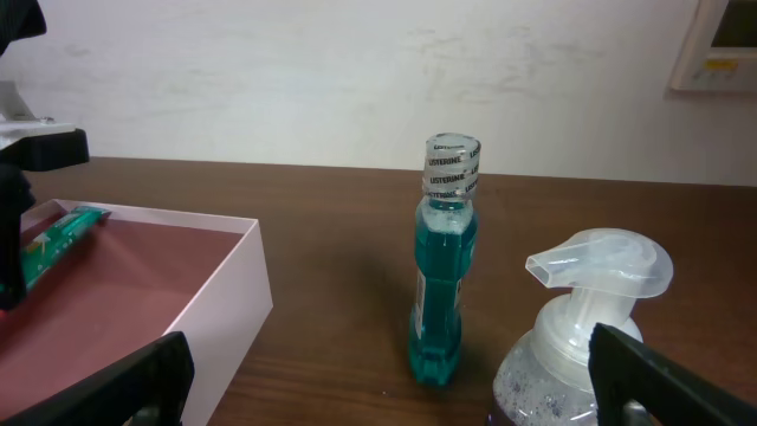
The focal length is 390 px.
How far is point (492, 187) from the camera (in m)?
0.571
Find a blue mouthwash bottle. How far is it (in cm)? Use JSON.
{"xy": [445, 213], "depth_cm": 21.7}
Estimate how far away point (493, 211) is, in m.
0.510
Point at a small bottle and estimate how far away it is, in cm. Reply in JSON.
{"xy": [608, 262], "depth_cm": 13.9}
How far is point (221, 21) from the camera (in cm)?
53.9
